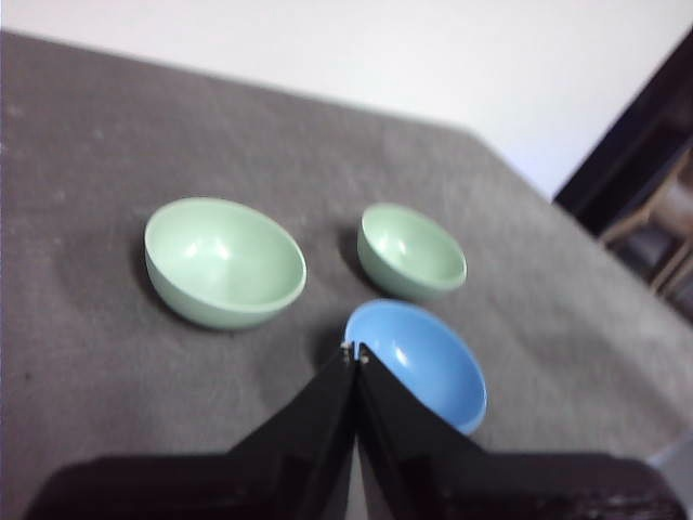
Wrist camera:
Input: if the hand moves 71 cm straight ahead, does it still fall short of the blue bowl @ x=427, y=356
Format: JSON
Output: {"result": false}
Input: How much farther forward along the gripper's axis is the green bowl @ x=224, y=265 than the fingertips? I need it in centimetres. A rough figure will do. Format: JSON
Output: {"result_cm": 32}
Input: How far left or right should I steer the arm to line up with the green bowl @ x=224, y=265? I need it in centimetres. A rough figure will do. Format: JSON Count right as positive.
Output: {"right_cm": -12}
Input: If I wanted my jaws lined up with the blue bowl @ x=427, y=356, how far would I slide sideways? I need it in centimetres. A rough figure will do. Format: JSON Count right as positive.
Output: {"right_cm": 7}
